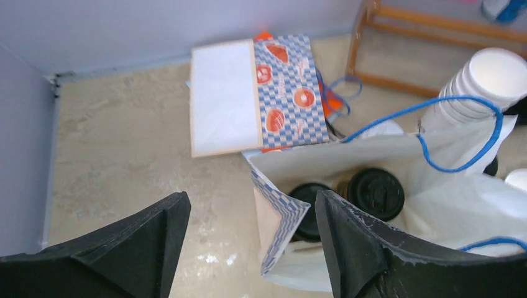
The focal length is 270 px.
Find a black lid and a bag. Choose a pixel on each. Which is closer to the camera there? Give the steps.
Black lid: pixel (376, 192), depth ~ 40.7 cm
Bag: pixel (463, 209), depth ~ 31.3 cm
Compare the depths: 31.3 < 40.7
Closer to the camera: bag
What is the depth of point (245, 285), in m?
0.460
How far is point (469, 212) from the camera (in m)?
0.305
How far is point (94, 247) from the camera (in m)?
0.072
